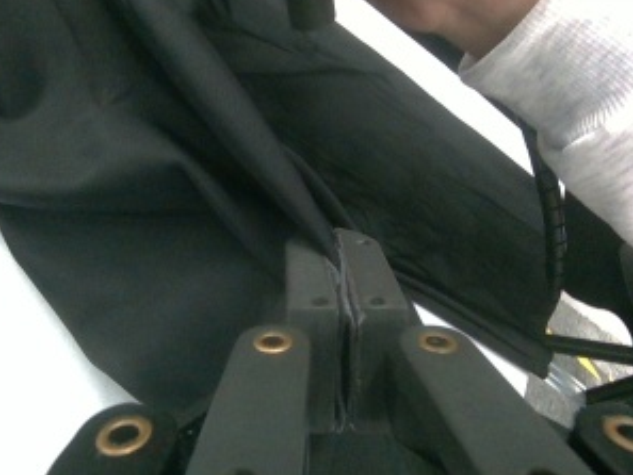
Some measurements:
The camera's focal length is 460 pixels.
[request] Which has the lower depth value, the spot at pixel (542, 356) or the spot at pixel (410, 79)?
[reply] The nearer one is the spot at pixel (542, 356).
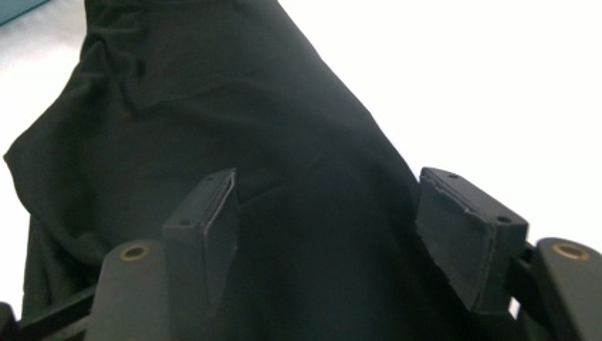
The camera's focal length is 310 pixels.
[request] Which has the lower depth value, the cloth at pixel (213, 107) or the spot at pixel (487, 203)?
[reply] The nearer one is the spot at pixel (487, 203).
